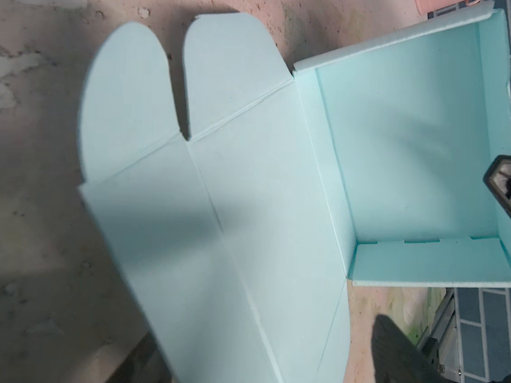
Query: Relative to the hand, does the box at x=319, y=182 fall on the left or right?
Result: right
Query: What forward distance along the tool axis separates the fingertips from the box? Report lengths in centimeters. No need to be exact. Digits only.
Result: 11
